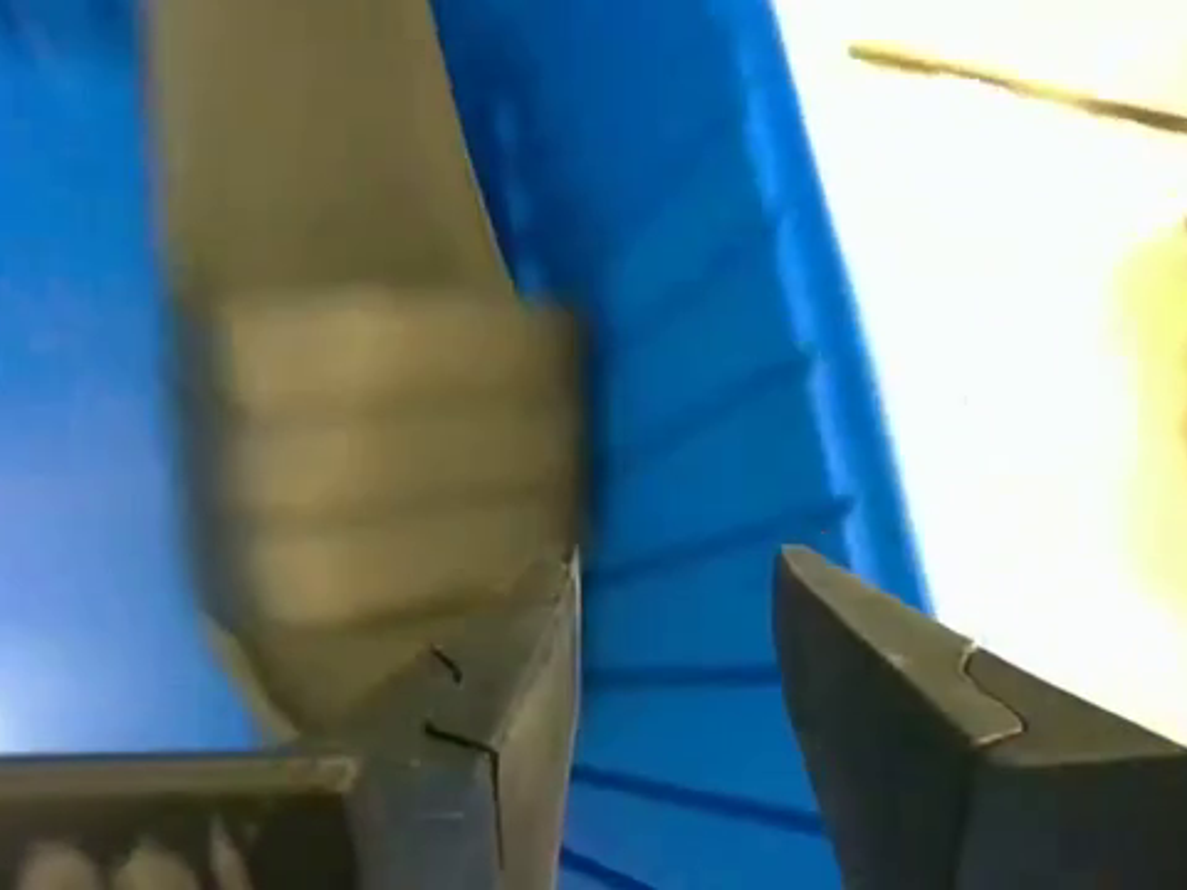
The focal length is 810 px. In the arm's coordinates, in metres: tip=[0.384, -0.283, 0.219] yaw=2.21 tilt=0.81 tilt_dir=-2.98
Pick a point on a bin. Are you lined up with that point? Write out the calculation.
Bin: at (626, 97)
Spot straight below the gripper: (396, 663)
Offset right in the image ≈ 0.023 m
Offset up in the image ≈ 0.147 m
Image right, in the arm's axes = (cos(yaw), sin(yaw)) = (cos(2.21), sin(2.21)) = (-0.597, 0.803)
Image up, in the arm's axes = (-sin(yaw), cos(yaw)) = (-0.803, -0.597)
Move = offset right × image right + offset up × image up = 0.023 × (-0.597, 0.803) + 0.147 × (-0.803, -0.597) = (-0.132, -0.069) m
New position = tip + move = (0.384, -0.283) + (-0.132, -0.069) = (0.252, -0.352) m
Distance to move = √((-0.132)² + (-0.069)²) = 0.149 m
Lined up (within 0.02 m)? 0.149 ≥ 0.02, so no
